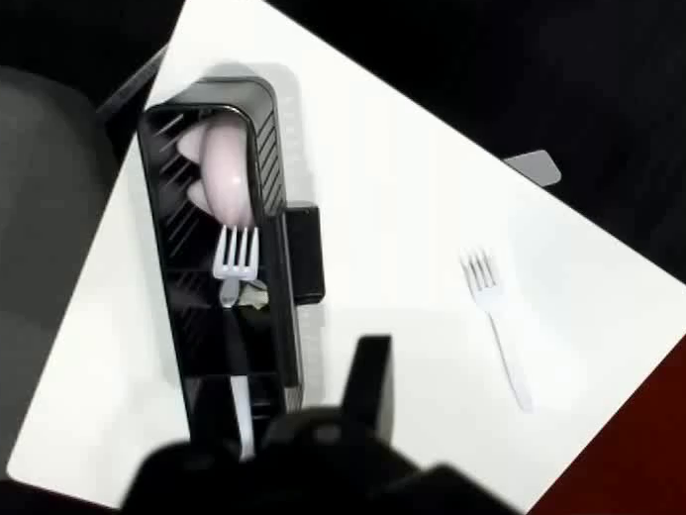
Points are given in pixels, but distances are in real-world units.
Input: How far do you reckon point (x=575, y=28) is from point (x=93, y=219)? No need to be exact.
Output: 75 cm
Input: 170 cm: is point (x=122, y=104) farther than that from the camera? Answer yes or no.
Output: No
Input: Which of point (x=309, y=241) and point (x=261, y=204) is at the front, depth-wise?
Output: Point (x=261, y=204)
Input: Of point (x=93, y=219) and point (x=275, y=268), which lies nearer to the camera?
Output: Point (x=275, y=268)
Input: At what distance from the camera does point (x=191, y=160) appear? No need to be exact.
Output: 46 cm
Input: How long would a straight line from point (x=309, y=241) to point (x=122, y=104) be? No need to be exact.
Output: 53 cm
Input: Kindly provide the distance between point (x=191, y=160) and point (x=261, y=204). No need to be exact.
Output: 7 cm
